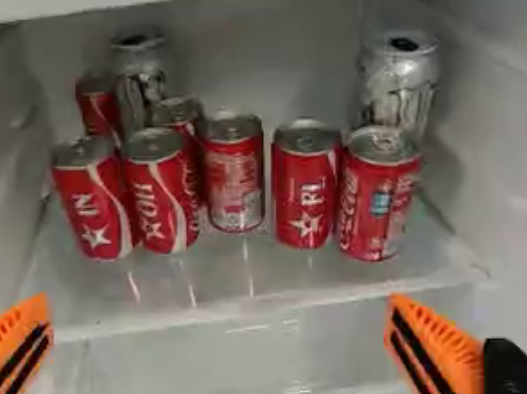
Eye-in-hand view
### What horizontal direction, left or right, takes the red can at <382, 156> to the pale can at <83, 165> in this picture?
Left.

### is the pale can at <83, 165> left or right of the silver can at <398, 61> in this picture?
Left.

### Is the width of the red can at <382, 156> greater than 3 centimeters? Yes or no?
Yes.

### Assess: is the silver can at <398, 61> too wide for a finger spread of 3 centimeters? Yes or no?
Yes.

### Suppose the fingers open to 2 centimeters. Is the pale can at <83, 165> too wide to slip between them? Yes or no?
Yes.

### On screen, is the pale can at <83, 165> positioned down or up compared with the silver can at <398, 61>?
Down.

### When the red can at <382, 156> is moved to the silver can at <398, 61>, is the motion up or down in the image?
Up.

